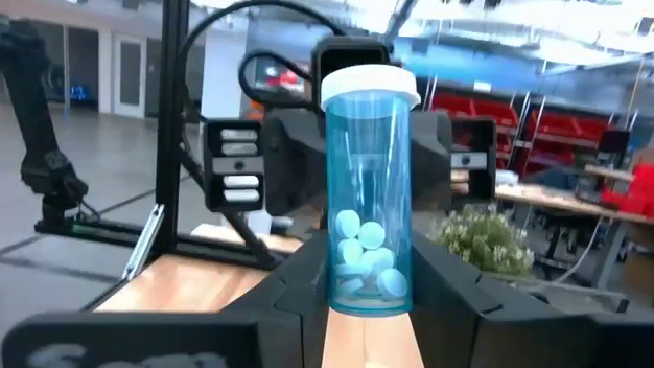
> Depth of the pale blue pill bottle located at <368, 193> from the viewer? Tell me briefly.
Roughly 8.3 cm.
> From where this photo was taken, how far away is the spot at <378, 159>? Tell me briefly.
8.2 cm, roughly.
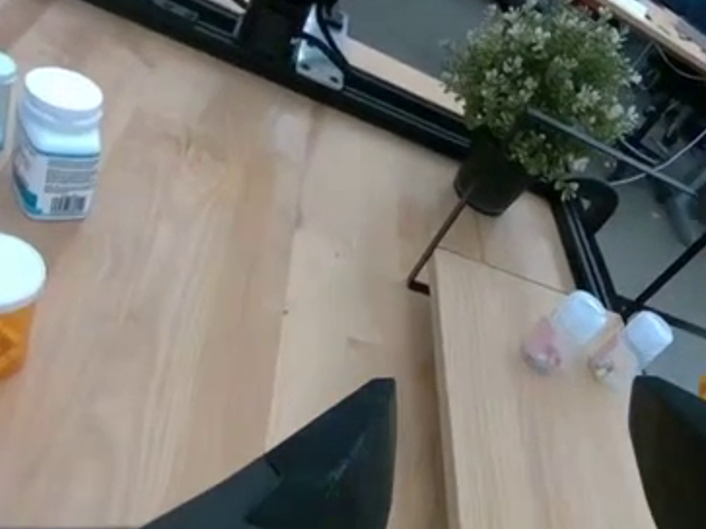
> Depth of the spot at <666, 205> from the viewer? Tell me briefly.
Roughly 312.4 cm.
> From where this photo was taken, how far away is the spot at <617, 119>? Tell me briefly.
53.5 cm, roughly.
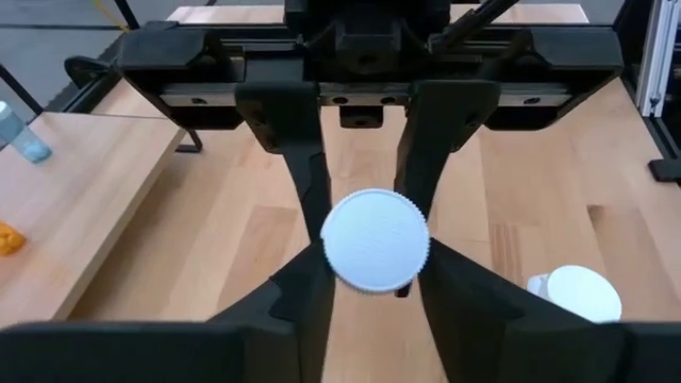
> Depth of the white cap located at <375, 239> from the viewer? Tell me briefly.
Roughly 8.4 cm.
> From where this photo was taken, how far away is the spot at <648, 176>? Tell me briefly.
34.6 cm, roughly.
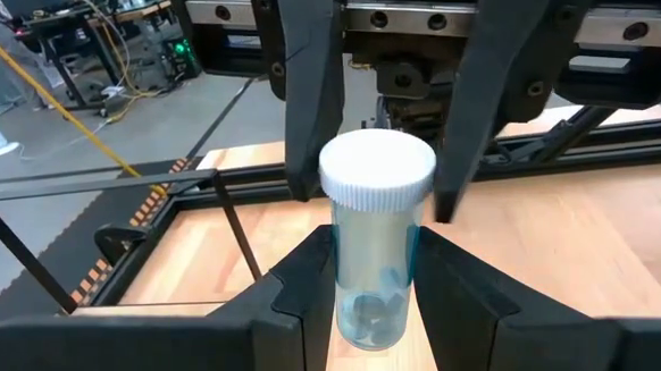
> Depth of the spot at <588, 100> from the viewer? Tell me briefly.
Roughly 12.8 cm.
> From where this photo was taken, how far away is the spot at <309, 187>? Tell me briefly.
8.4 cm, roughly.
